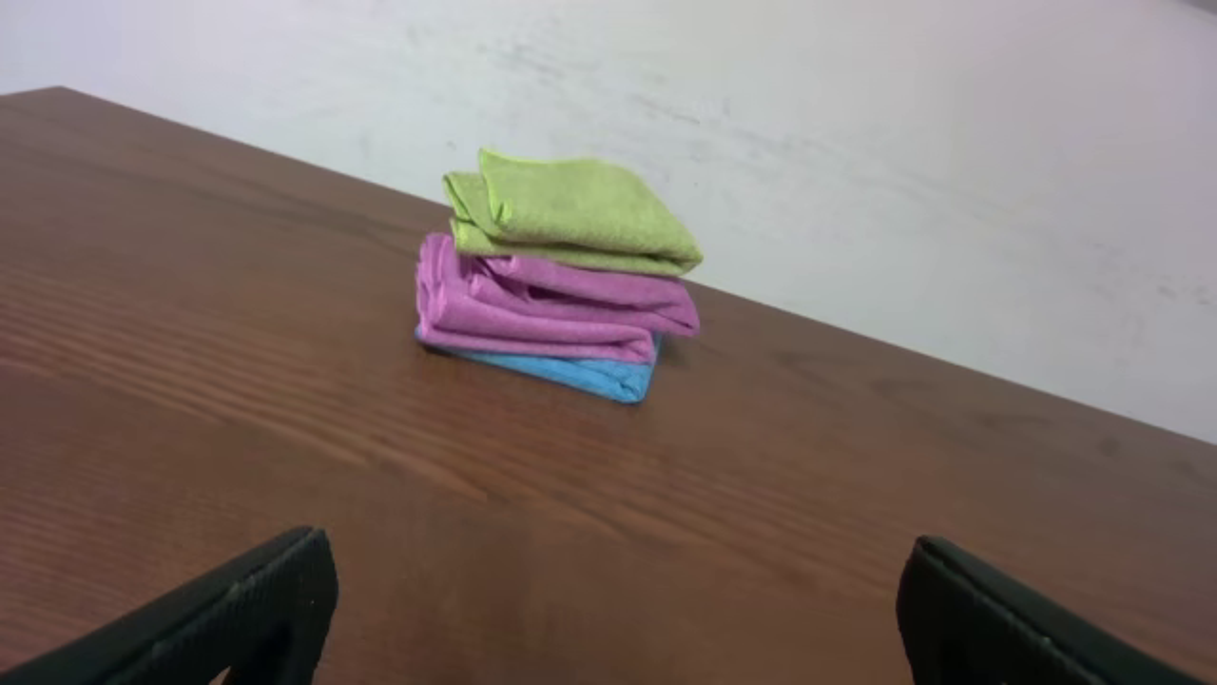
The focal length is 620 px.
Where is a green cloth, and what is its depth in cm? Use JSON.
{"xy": [573, 212], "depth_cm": 40.1}
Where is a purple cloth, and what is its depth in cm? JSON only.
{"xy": [529, 286], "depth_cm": 39.1}
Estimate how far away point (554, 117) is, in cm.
61.0
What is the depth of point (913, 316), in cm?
67.0
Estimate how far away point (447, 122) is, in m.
0.619
